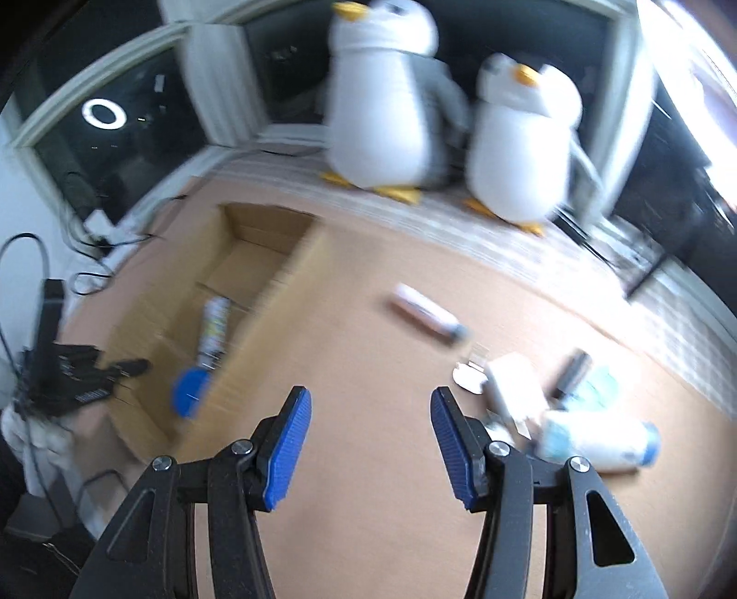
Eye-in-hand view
<question>Which is the far one, the box at x=258, y=258 or pixel x=273, y=335? Return JSON.</question>
<answer>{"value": "box at x=258, y=258"}</answer>
<question>what's the real distance the pinkish tube at x=426, y=314 to the box at x=258, y=258
Answer in centimeters. Return JSON.</question>
<answer>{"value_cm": 20.4}</answer>
<question>I want to know how far the pinkish tube at x=426, y=314 is from the camera. Answer in centimeters. Return JSON.</question>
<answer>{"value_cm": 24.3}</answer>
<question>depth of pixel x=201, y=190
Answer in centimeters. Return JSON.</question>
<answer>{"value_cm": 44.5}</answer>
<question>Which one's nearer, pixel x=284, y=190 or pixel x=550, y=118? Return JSON.</question>
<answer>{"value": "pixel x=550, y=118"}</answer>
<question>What's the depth of pixel x=289, y=460 in this frame (centimeters)? Return JSON.</question>
<answer>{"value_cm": 8.6}</answer>
